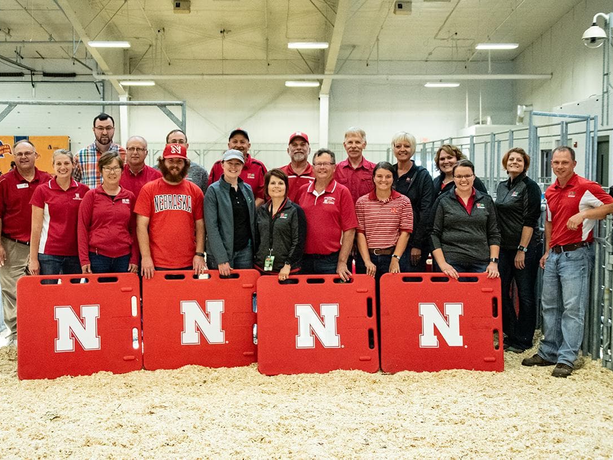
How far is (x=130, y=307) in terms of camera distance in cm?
463

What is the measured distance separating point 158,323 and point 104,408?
99cm

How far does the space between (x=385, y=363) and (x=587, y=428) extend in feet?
5.14

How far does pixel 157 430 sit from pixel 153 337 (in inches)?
52.6

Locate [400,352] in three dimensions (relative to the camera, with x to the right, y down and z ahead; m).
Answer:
(0.75, 0.99, 4.71)

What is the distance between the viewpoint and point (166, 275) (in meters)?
4.71

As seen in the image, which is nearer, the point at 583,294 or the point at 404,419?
the point at 404,419

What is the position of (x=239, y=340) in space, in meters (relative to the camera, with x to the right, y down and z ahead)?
(-0.56, 0.91, 4.75)

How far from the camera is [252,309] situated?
4778 mm

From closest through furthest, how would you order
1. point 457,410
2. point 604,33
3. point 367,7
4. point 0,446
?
1. point 0,446
2. point 457,410
3. point 604,33
4. point 367,7

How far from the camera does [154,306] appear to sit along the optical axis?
466 cm

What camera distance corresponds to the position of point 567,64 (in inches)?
708

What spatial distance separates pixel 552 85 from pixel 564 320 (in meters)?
16.5

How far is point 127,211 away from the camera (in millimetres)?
4662

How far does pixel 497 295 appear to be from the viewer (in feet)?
15.7

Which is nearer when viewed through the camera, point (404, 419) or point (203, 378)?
point (404, 419)

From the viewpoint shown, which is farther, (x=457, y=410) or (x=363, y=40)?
(x=363, y=40)

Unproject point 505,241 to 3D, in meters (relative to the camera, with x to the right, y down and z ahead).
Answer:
(1.74, 0.10, 5.16)

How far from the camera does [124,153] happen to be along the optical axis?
5.53 m

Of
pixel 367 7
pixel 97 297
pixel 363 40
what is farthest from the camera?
pixel 363 40

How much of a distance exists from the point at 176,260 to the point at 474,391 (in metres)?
2.50

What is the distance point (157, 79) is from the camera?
1950 cm

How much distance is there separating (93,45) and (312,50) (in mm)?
7974
